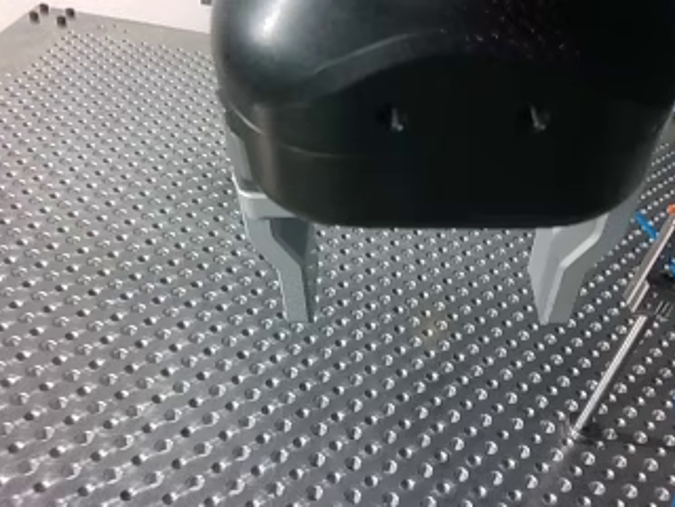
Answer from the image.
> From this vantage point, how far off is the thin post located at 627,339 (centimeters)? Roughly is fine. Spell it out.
thirty-three centimetres
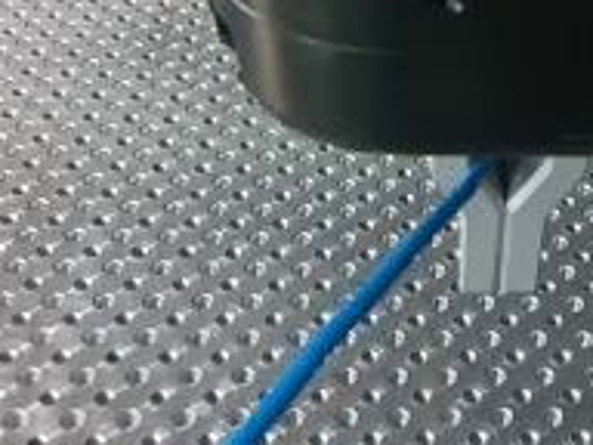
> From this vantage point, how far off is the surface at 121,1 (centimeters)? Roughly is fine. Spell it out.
sixty centimetres
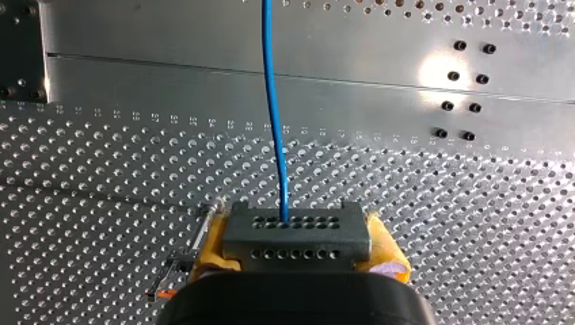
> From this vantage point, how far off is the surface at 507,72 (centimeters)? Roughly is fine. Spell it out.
forty-two centimetres
